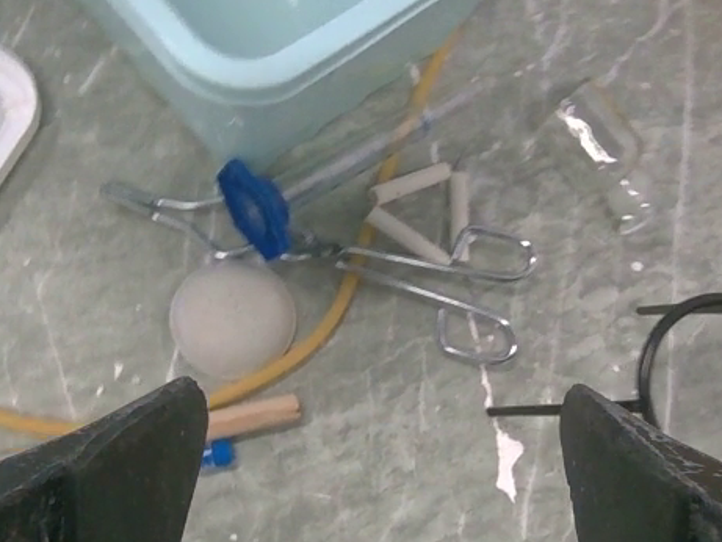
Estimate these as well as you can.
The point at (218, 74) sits 241 millimetres from the camera.
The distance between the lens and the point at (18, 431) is 330 millimetres.
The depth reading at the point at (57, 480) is 90 millimetres.
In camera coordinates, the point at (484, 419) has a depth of 372 millimetres.
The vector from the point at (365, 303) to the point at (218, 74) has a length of 171 millimetres.
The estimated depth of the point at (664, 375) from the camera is 399 millimetres.
